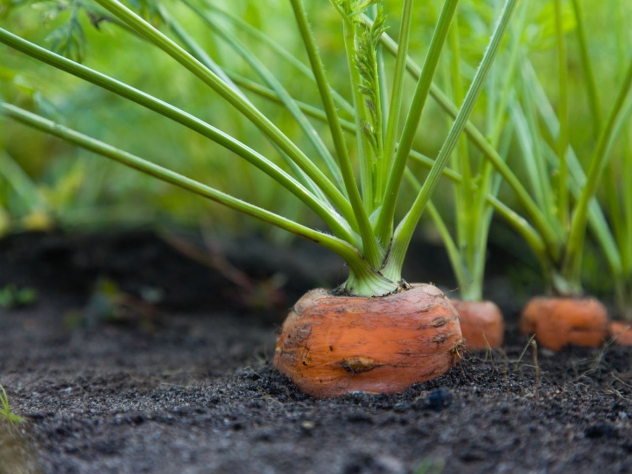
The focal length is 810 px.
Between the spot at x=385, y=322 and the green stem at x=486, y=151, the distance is 3.5in.
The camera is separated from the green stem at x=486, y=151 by 12.9in.
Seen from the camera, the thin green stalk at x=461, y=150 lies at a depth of 13.5in.
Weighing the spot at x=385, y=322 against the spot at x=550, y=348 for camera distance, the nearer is the spot at x=385, y=322.
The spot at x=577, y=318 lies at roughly 14.3in from the camera.
